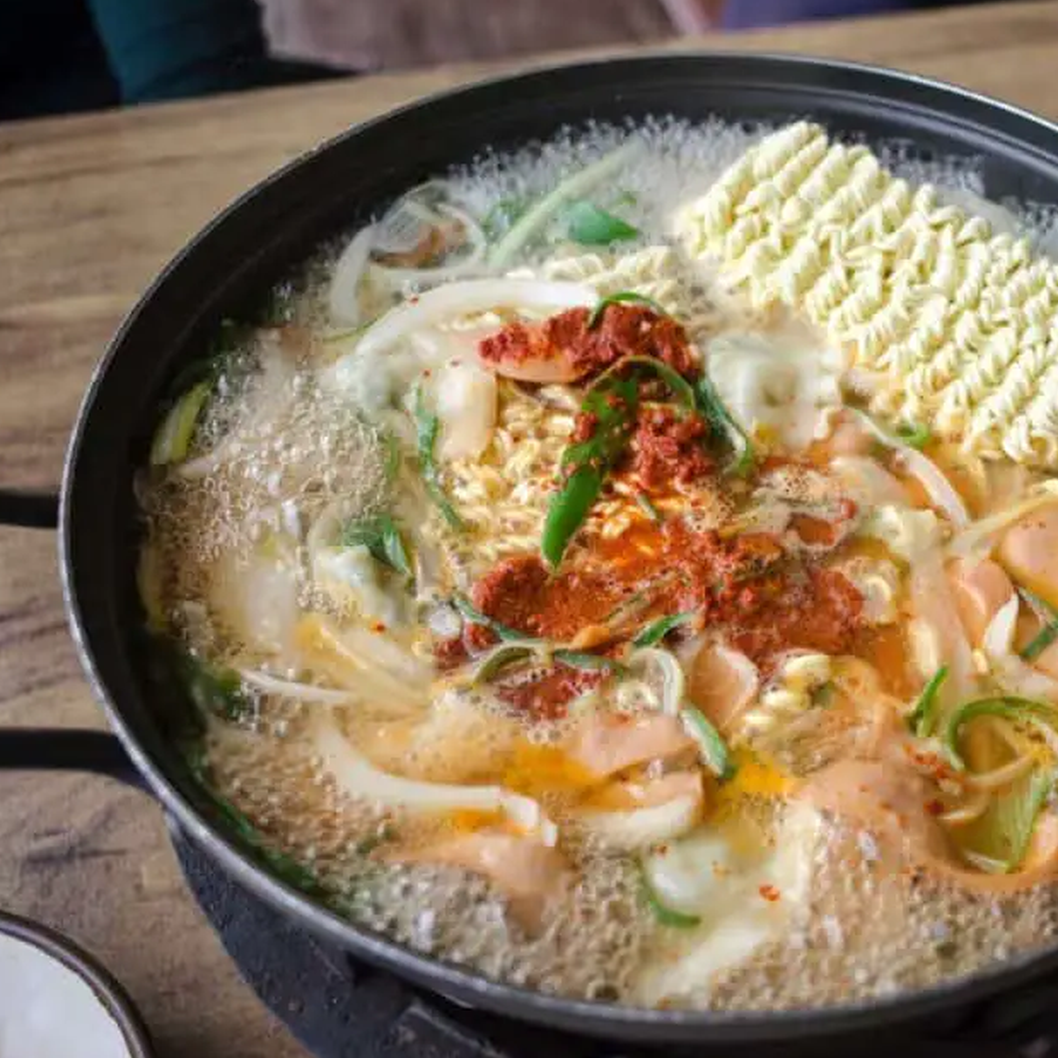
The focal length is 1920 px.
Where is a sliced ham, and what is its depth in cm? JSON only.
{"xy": [497, 866], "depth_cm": 41.9}
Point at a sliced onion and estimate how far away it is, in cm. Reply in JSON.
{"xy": [420, 790], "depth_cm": 43.3}
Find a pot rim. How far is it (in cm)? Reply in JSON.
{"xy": [845, 1012], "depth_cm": 36.7}
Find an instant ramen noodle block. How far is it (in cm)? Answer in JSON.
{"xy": [925, 301], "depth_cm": 52.1}
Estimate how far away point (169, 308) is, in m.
0.48
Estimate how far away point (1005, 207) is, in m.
0.55
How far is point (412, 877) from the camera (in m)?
0.42
